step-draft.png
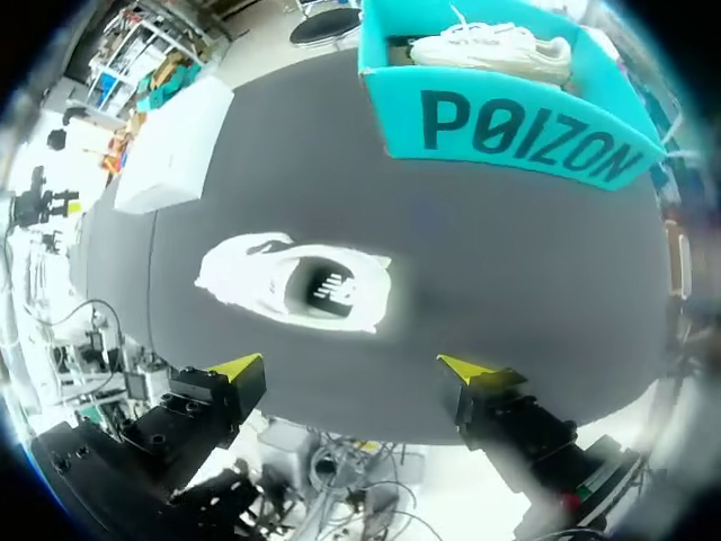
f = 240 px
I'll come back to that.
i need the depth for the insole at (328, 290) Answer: 26.9 cm
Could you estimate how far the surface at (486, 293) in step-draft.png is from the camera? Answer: 25.5 cm
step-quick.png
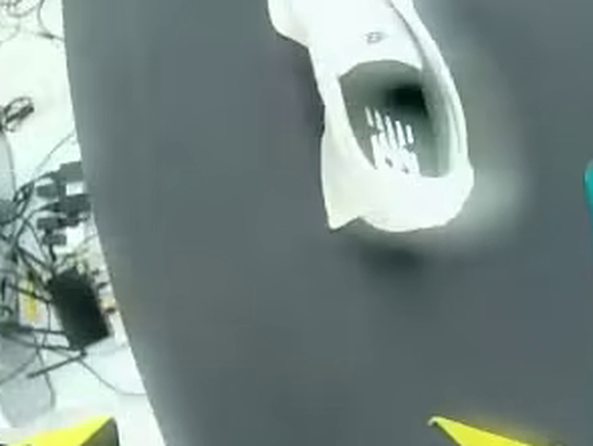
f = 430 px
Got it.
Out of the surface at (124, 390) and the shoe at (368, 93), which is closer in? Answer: the shoe at (368, 93)
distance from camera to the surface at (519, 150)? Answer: 31.3 cm
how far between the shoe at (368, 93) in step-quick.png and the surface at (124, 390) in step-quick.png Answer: 95.3 cm
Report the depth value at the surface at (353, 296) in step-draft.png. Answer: 25.9 cm
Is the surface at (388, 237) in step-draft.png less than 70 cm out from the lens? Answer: yes
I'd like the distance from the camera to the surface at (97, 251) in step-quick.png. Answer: 94.9 cm
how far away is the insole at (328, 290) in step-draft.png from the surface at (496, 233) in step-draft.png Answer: 21.7 cm
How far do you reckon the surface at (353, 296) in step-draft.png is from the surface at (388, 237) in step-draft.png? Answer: 8.9 cm
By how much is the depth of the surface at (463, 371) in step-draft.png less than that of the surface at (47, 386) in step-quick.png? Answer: 79.0 cm
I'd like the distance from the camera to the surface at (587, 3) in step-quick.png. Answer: 33.3 cm
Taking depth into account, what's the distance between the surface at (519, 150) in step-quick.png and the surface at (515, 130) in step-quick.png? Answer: 1.7 cm
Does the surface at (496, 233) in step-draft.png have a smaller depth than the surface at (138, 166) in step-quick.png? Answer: yes
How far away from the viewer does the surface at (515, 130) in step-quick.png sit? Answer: 31.5 cm
